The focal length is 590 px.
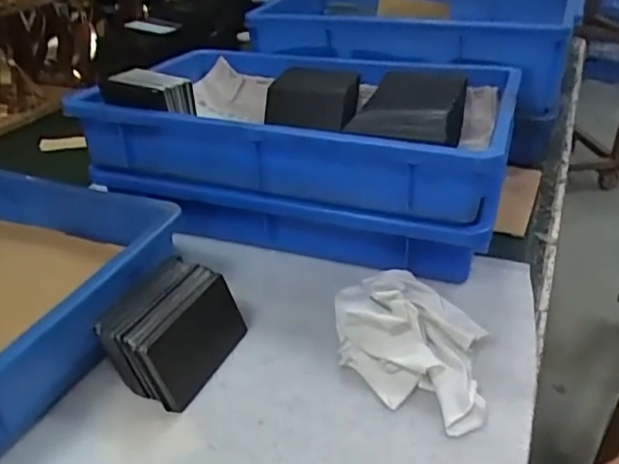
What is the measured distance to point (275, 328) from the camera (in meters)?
0.444

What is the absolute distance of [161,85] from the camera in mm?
486

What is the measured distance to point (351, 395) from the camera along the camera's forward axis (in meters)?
0.387

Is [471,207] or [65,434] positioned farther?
[471,207]

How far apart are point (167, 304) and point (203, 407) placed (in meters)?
0.072

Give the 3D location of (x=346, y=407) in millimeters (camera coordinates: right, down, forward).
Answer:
(24, 113, 380)

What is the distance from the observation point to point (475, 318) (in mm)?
428

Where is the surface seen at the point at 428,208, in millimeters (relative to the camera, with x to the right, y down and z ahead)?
(89, -17, 438)

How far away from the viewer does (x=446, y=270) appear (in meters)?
0.474

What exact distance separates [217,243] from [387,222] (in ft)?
0.552

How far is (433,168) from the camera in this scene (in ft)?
1.376

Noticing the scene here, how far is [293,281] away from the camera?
1.634 ft

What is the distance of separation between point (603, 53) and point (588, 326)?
134.3 cm

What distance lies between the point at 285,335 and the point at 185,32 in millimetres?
591

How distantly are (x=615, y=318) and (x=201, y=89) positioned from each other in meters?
1.313

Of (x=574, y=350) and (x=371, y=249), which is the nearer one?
(x=371, y=249)

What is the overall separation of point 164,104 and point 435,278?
262mm

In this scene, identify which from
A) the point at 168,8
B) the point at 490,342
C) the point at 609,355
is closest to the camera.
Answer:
the point at 490,342

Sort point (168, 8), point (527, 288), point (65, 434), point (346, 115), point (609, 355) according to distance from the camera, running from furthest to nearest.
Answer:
point (609, 355)
point (168, 8)
point (346, 115)
point (527, 288)
point (65, 434)

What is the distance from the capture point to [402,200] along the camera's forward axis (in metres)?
0.439

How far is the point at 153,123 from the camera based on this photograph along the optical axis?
1.564ft

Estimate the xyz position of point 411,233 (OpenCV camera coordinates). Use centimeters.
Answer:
(7.9, 0.1, 45.2)

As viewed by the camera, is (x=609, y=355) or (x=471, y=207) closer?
(x=471, y=207)
